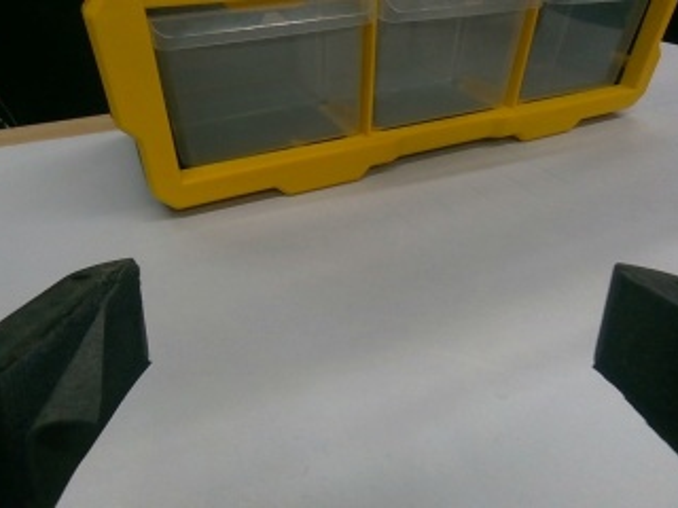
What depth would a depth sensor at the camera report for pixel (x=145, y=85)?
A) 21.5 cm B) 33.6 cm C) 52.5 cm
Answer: A
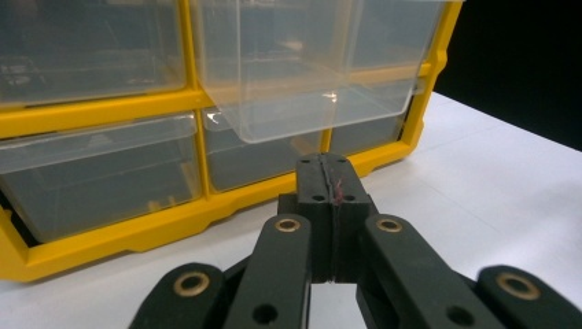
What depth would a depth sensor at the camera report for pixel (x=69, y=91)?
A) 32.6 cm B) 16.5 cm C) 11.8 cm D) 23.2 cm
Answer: B
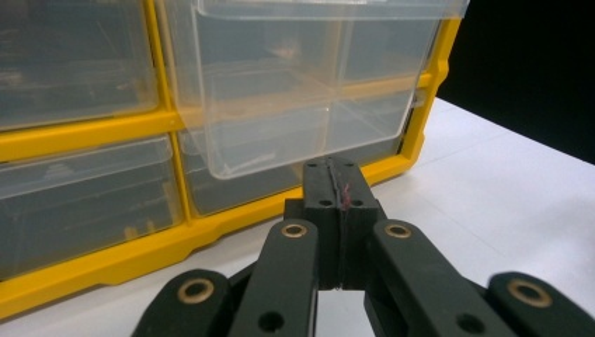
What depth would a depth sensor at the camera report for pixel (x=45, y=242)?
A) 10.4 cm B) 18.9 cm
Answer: B
